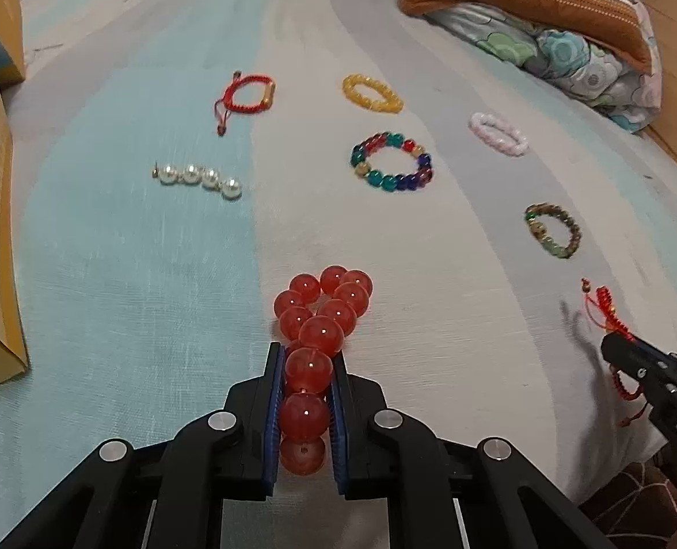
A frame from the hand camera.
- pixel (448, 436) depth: 5 inches
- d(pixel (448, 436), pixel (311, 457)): 3 inches
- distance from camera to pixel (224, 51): 13 inches
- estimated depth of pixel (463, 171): 10 inches
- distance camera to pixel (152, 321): 5 inches
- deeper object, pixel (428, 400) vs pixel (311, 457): Pixel (428, 400)
